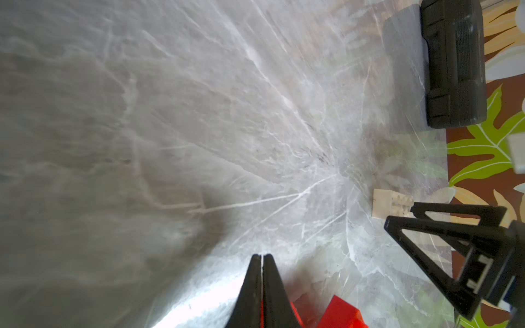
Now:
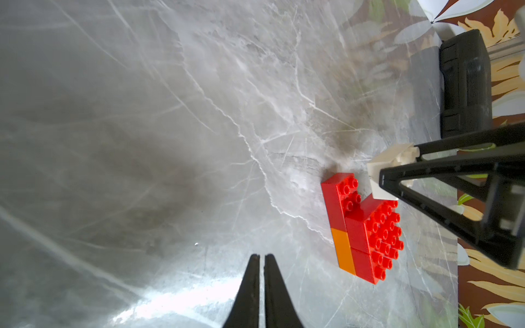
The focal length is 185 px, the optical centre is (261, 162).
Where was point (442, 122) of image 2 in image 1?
[428, 107]
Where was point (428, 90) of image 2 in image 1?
[409, 72]
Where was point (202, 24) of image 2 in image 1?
out of view
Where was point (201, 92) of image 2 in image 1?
out of view
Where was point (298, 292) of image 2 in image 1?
out of view
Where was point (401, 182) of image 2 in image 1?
moved
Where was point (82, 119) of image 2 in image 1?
out of view
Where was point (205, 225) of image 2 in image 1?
out of view
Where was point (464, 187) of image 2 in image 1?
moved
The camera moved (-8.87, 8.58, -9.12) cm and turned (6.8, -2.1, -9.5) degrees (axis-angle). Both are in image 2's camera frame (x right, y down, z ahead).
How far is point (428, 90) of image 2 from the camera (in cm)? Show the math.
In image 1: (409, 72)
Lens distortion: small, but non-square pixels can throw off triangulation
Depth by eye ≈ 40.4 cm
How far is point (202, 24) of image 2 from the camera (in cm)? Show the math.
In image 1: out of view, so can't triangulate
Depth by eye ≈ 12.9 cm
